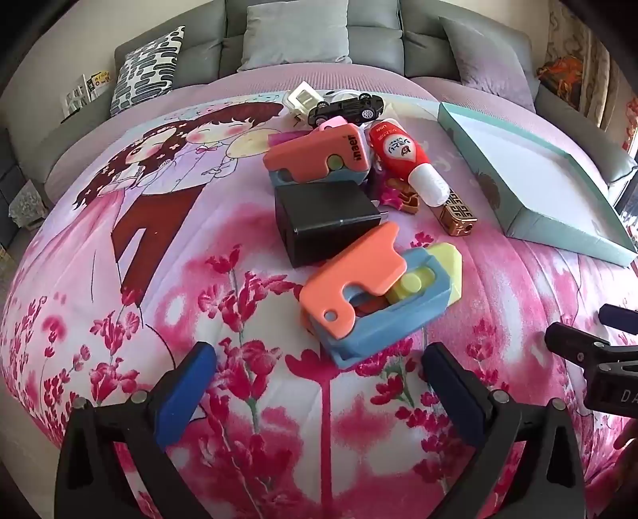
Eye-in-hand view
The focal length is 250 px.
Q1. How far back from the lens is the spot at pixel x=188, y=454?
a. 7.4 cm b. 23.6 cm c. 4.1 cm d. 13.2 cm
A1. a. 7.4 cm

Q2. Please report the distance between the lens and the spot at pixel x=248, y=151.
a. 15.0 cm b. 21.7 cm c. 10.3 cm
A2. b. 21.7 cm

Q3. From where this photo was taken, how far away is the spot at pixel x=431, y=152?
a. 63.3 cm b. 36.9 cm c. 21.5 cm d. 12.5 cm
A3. c. 21.5 cm

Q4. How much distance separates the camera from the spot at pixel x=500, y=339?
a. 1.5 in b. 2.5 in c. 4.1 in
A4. c. 4.1 in

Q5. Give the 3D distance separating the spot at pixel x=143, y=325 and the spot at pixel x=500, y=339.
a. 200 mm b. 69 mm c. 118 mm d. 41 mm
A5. a. 200 mm

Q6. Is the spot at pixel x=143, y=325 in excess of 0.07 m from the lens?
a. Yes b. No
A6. a. Yes

